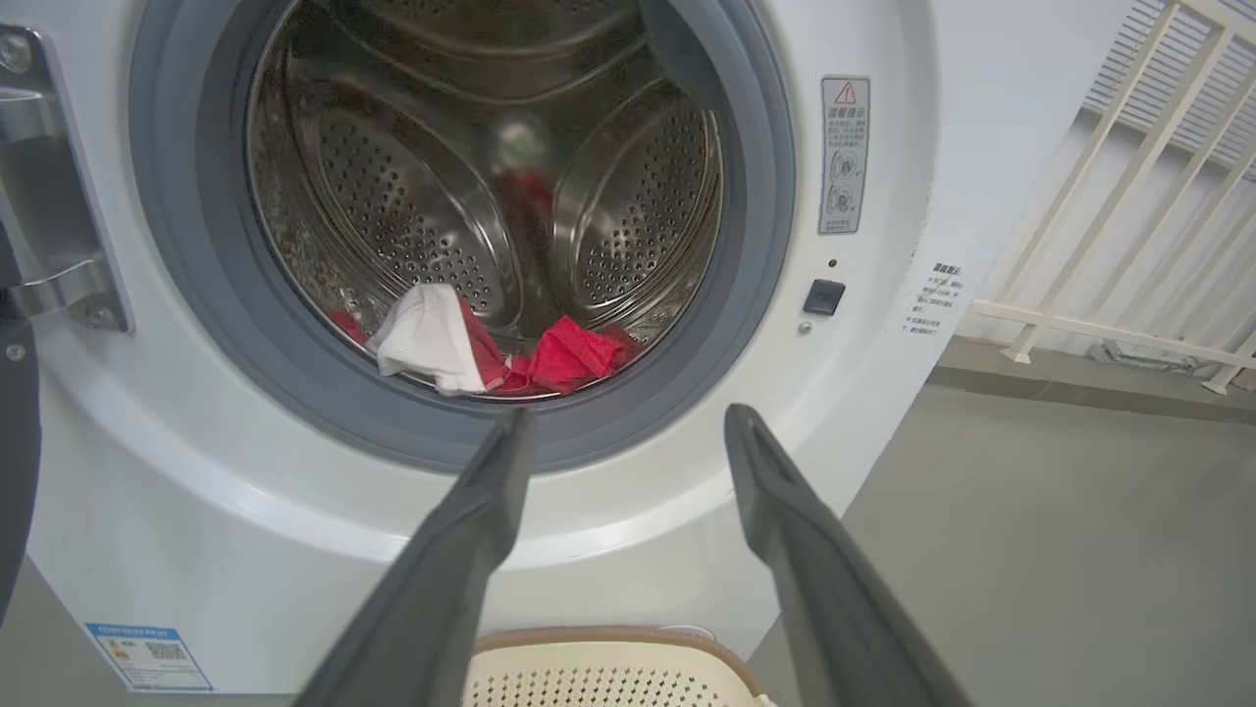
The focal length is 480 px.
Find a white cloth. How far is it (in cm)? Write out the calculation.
Position in the image: (420, 342)
Edges: (378, 359), (467, 333)
Apparent size = √((467 − 378)² + (359 − 333)²) = 93 px
True size ≈ 6.9 cm
Depth = focal length × true size / apparent size = 480 × 6.9 / 93 = 35.6 cm
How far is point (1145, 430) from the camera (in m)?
1.42
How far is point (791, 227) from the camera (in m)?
0.28
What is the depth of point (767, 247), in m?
0.28
